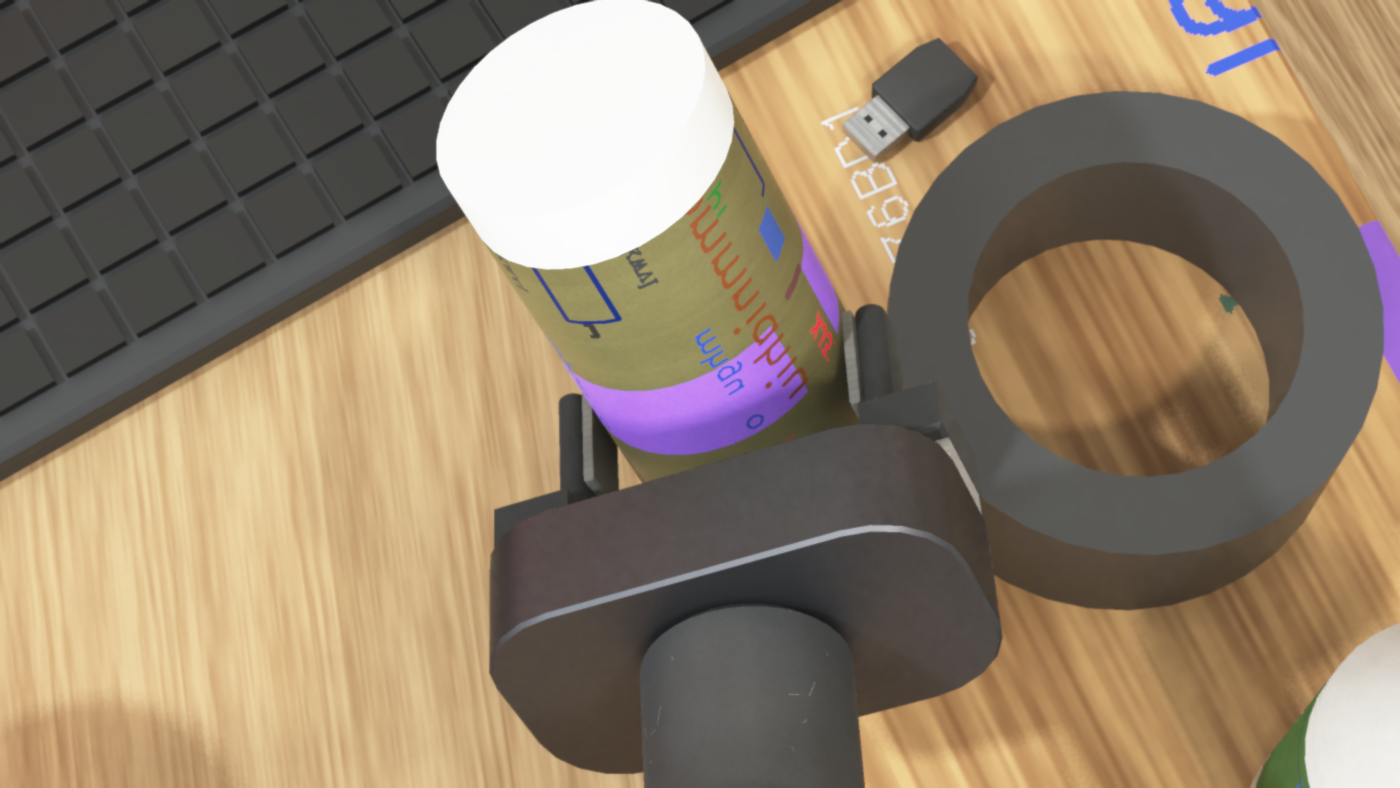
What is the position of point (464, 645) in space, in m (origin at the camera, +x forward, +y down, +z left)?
(0.700, 0.059, 0.055)

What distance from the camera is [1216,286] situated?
0.727 metres

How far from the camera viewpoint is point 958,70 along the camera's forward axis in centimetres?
73.9

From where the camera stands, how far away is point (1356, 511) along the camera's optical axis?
2.324 ft

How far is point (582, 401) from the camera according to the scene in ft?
2.042

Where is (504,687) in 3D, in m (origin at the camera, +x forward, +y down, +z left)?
(0.576, 0.057, 0.038)

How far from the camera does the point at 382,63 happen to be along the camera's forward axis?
731mm

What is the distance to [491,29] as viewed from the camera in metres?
0.737

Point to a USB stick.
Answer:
[911, 99]

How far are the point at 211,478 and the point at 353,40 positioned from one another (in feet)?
0.372

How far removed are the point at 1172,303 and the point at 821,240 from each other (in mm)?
87

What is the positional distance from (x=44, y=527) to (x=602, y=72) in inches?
8.70

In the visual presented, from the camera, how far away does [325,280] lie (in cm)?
71.9

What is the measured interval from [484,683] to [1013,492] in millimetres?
134

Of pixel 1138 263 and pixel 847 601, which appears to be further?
pixel 1138 263

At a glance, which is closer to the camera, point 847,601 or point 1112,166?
point 847,601

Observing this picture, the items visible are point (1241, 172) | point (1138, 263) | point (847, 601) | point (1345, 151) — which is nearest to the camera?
point (847, 601)

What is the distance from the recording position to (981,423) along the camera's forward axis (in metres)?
0.666

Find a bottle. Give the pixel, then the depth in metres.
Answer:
[647,236], 0.554 metres
